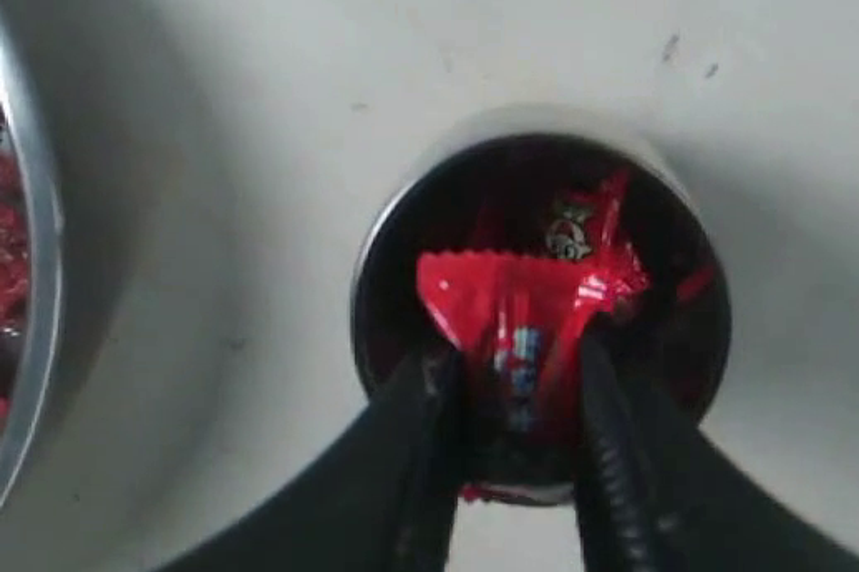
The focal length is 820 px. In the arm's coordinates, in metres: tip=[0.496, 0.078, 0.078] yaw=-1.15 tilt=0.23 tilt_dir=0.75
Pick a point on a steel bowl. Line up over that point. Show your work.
Steel bowl: pixel (27, 412)
Going straight down, the gripper lands at: (524, 388)
Gap right in the picture ≈ -0.114 m
Gap up in the picture ≈ -0.034 m
Picture right, in the arm's axes = (cos(yaw), sin(yaw)) = (cos(-1.15), sin(-1.15)) = (0.408, -0.913)
Picture up, in the arm's axes = (-sin(yaw), cos(yaw)) = (0.913, 0.408)
Move = gap right · picture right + gap up · picture up = -0.114 · (0.408, -0.913) + (-0.034) · (0.913, 0.408) = (-0.078, 0.090) m
Goal = tip + move = (0.496, 0.078) + (-0.078, 0.090) = (0.418, 0.168) m
Length of the move = √((-0.078)² + 0.090²) = 0.119 m
Lined up to begin with (within 0.02 m)? 0.119 ≥ 0.02, so no
